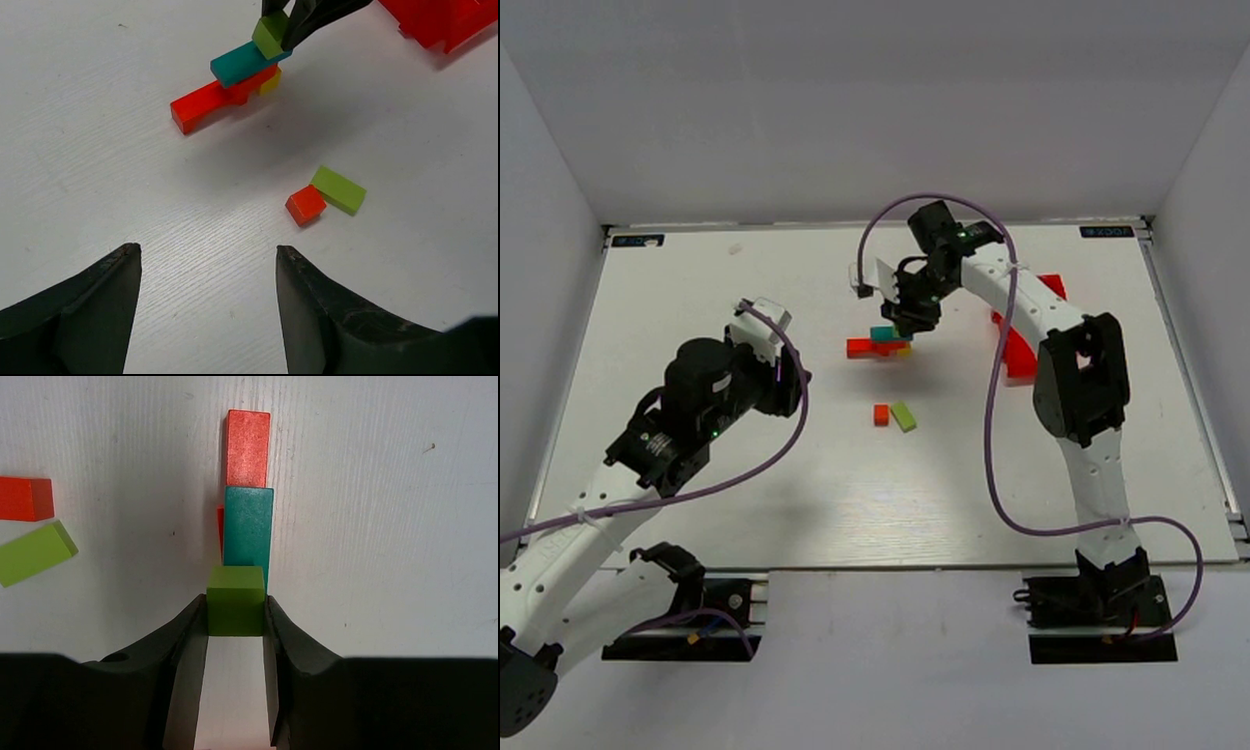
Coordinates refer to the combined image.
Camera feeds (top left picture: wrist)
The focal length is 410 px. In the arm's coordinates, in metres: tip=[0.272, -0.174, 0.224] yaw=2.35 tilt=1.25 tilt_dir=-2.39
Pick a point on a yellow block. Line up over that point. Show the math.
Yellow block: at (270, 82)
Where the gripper would land: (198, 316)
Gap right in the image ~ 0.069 m
Gap up in the image ~ 0.227 m
Image right, in the arm's axes = (cos(yaw), sin(yaw)) = (cos(2.35), sin(2.35)) = (-0.703, 0.711)
Image up, in the arm's axes = (-sin(yaw), cos(yaw)) = (-0.711, -0.703)
Move = gap right * image right + gap up * image up = 0.069 * (-0.703, 0.711) + 0.227 * (-0.711, -0.703) = (-0.210, -0.111) m
Goal = tip + move = (0.272, -0.174) + (-0.210, -0.111) = (0.062, -0.285) m
Distance to move = sqrt((-0.210)**2 + (-0.111)**2) = 0.238 m
Lined up before moving (within 0.02 m)? 0.238 >= 0.02, so no
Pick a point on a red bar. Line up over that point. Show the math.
Red bar: at (203, 106)
Where the gripper would land: (198, 316)
Gap right in the image ~ 0.001 m
Gap up in the image ~ 0.192 m
Image right, in the arm's axes = (cos(yaw), sin(yaw)) = (cos(2.35), sin(2.35)) = (-0.703, 0.711)
Image up, in the arm's axes = (-sin(yaw), cos(yaw)) = (-0.711, -0.703)
Move = gap right * image right + gap up * image up = 0.001 * (-0.703, 0.711) + 0.192 * (-0.711, -0.703) = (-0.137, -0.134) m
Goal = tip + move = (0.272, -0.174) + (-0.137, -0.134) = (0.135, -0.308) m
Distance to move = sqrt((-0.137)**2 + (-0.134)**2) = 0.192 m
Lined up before moving (within 0.02 m)? 0.192 >= 0.02, so no
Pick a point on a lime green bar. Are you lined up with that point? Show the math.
Lime green bar: at (339, 189)
Where the gripper would land: (198, 316)
Gap right in the image ~ 0.129 m
Gap up in the image ~ 0.114 m
Image right, in the arm's axes = (cos(yaw), sin(yaw)) = (cos(2.35), sin(2.35)) = (-0.703, 0.711)
Image up, in the arm's axes = (-sin(yaw), cos(yaw)) = (-0.711, -0.703)
Move = gap right * image right + gap up * image up = 0.129 * (-0.703, 0.711) + 0.114 * (-0.711, -0.703) = (-0.172, 0.012) m
Goal = tip + move = (0.272, -0.174) + (-0.172, 0.012) = (0.100, -0.162) m
Distance to move = sqrt((-0.172)**2 + 0.012**2) = 0.172 m
Lined up (within 0.02 m)? 0.172 >= 0.02, so no
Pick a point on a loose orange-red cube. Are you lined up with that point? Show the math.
Loose orange-red cube: at (307, 205)
Where the gripper would land: (198, 316)
Gap right in the image ~ 0.095 m
Gap up in the image ~ 0.093 m
Image right, in the arm's axes = (cos(yaw), sin(yaw)) = (cos(2.35), sin(2.35)) = (-0.703, 0.711)
Image up, in the arm's axes = (-sin(yaw), cos(yaw)) = (-0.711, -0.703)
Move = gap right * image right + gap up * image up = 0.095 * (-0.703, 0.711) + 0.093 * (-0.711, -0.703) = (-0.133, 0.002) m
Goal = tip + move = (0.272, -0.174) + (-0.133, 0.002) = (0.139, -0.172) m
Distance to move = sqrt((-0.133)**2 + 0.002**2) = 0.133 m
Lined up (within 0.02 m)? 0.133 >= 0.02, so no
